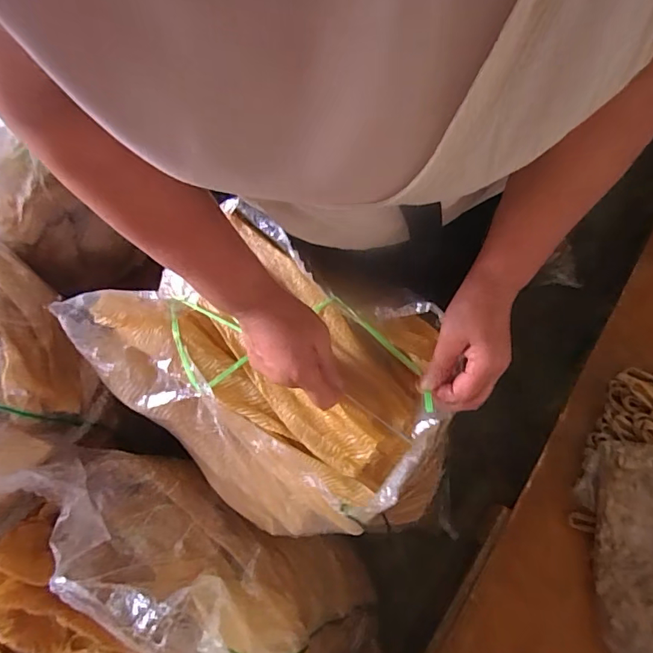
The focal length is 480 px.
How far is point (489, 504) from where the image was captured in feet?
3.665

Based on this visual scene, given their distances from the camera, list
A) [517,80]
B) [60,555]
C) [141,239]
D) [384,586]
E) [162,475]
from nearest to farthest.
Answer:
[517,80] < [141,239] < [60,555] < [162,475] < [384,586]

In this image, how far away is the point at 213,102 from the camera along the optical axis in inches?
8.59

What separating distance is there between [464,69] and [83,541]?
628 mm

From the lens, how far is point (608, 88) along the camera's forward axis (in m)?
0.193

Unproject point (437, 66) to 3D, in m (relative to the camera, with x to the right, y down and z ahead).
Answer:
(0.046, -0.105, 0.193)

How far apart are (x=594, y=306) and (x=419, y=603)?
0.851 m

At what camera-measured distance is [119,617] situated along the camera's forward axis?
47.7 cm

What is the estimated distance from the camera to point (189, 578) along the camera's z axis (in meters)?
0.578

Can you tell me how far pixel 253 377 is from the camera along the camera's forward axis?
52.0 cm

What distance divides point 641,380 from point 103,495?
3.282 ft

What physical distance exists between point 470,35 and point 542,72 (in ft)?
0.119

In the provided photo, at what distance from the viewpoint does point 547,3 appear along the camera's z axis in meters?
0.172

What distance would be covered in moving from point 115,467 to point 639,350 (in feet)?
3.378

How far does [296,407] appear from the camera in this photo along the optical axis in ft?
1.640

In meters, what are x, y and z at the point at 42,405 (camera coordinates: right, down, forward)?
(-0.338, 0.097, 0.604)

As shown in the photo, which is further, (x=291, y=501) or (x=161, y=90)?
(x=291, y=501)

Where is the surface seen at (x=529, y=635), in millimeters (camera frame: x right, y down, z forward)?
(381, 579, 851)

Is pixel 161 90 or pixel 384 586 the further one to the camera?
pixel 384 586

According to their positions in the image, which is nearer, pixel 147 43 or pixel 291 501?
pixel 147 43

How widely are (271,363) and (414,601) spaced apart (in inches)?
33.80

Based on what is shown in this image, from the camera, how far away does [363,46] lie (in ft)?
0.616

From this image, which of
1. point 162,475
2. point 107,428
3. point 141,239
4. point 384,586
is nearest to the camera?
point 141,239
